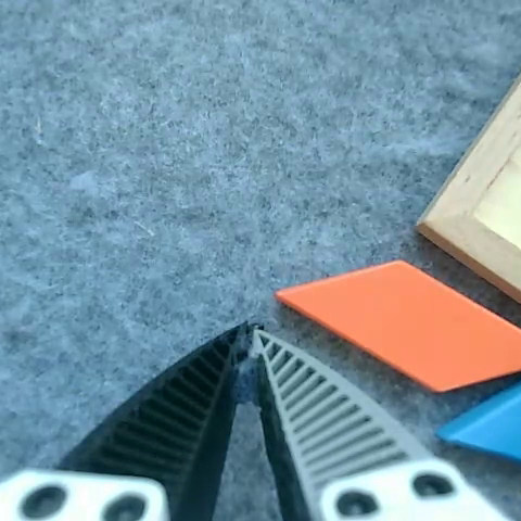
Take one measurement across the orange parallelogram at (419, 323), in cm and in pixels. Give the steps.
Physical size ≈ 2.4 cm
Opposite edges: (394, 367), (442, 284)
Size in pixels = √((442 - 394)² + (367 - 284)²) = 96 px
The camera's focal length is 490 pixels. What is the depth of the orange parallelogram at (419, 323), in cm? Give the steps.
Distance from the camera = focal length × physical size / size in pixels = 490 × 2.4 / 96 = 12.2 cm
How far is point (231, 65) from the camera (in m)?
0.14
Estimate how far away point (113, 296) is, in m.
0.13
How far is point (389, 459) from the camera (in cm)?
8.2
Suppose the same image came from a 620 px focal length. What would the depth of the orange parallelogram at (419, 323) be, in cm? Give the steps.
Distance from the camera = focal length × physical size / size in pixels = 620 × 2.4 / 96 = 15.5 cm
